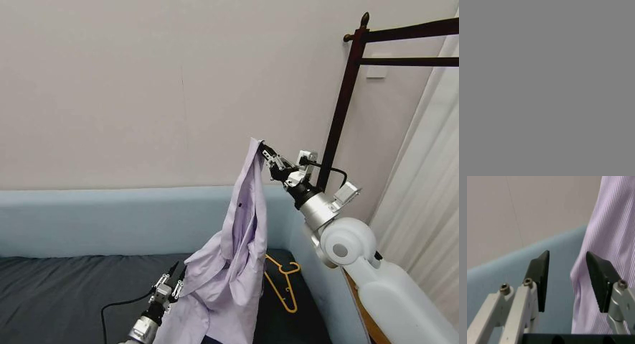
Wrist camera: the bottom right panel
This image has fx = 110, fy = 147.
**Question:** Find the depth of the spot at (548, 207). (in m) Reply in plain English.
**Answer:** Seen from the camera, the spot at (548, 207) lies at a depth of 0.60m.

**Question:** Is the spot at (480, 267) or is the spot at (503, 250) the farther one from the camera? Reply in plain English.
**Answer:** Seen from the camera, of the spot at (480, 267) and the spot at (503, 250) the further one is the spot at (503, 250).

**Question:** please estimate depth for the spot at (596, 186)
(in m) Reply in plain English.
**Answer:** Seen from the camera, the spot at (596, 186) lies at a depth of 0.68m.

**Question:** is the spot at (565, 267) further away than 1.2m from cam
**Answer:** No.

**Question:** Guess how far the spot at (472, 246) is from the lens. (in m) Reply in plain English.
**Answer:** The picture puts the spot at (472, 246) at a depth of 0.50m.

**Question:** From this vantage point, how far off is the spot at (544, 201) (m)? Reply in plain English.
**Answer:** The picture puts the spot at (544, 201) at a depth of 0.60m.

